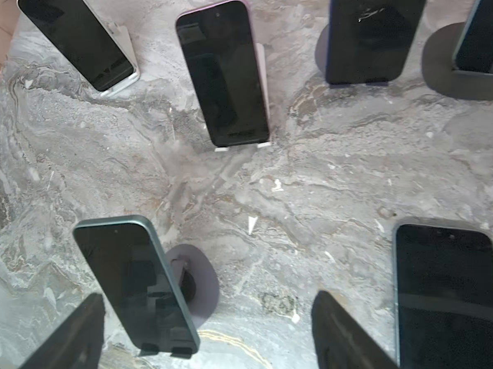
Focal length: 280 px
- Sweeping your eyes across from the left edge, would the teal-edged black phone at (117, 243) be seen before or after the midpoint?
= before
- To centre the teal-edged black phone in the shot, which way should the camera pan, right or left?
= left
